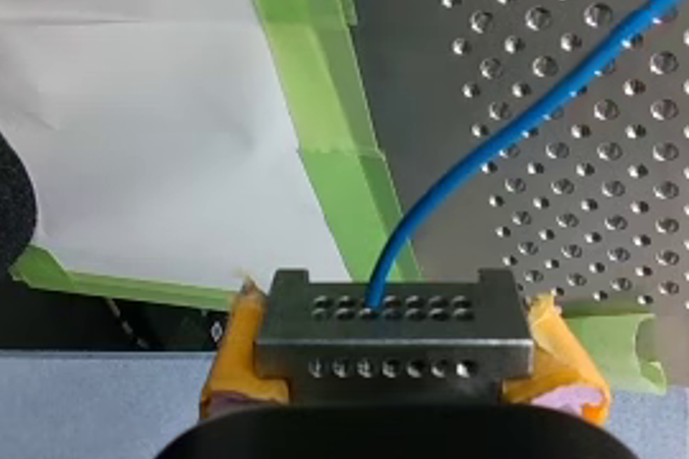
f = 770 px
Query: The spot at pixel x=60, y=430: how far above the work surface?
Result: About 3.1 in.
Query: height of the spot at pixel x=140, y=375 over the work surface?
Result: About 1.9 in.
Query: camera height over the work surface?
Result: About 9.2 in.
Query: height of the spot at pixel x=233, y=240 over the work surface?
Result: About 0.0 in.
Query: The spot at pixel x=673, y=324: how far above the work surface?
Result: About 0.0 in.
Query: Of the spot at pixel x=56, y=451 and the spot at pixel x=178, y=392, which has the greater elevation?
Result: The spot at pixel x=56, y=451.
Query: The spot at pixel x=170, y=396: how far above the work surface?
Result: About 2.0 in.
